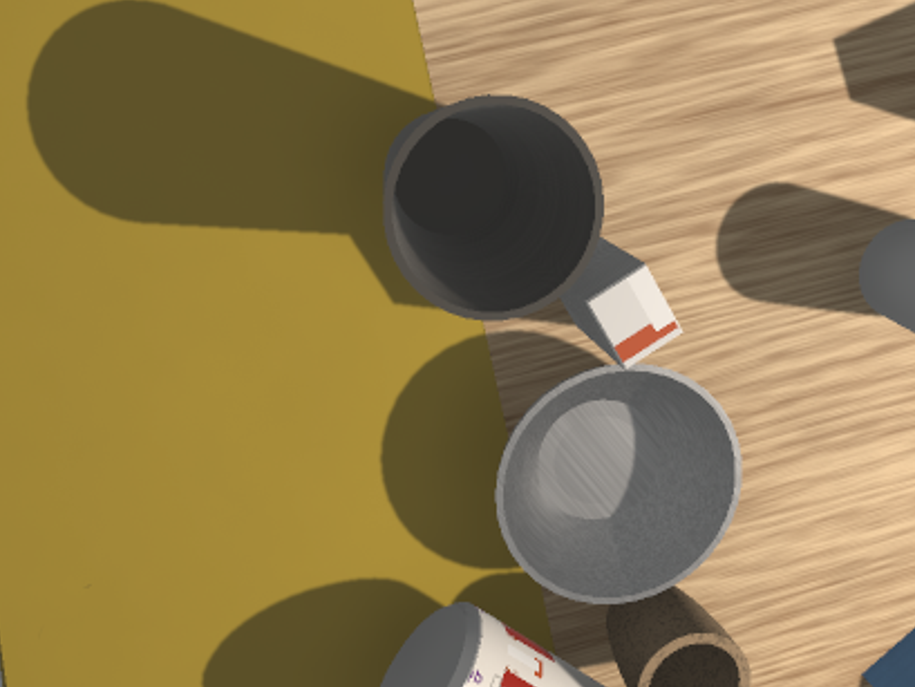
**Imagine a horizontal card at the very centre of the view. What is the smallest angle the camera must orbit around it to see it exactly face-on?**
Around 17 deg.

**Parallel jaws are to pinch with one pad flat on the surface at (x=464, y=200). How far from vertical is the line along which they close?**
Around 0 deg.

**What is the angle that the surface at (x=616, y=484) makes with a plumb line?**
Around 90 deg.

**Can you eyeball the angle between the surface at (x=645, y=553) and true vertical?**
Around 31 deg.

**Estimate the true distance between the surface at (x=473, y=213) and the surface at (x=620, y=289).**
Around 82 mm.

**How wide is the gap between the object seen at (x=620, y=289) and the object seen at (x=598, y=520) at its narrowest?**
Around 8 mm.

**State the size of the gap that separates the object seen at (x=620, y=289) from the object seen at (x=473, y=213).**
Around 20 mm.

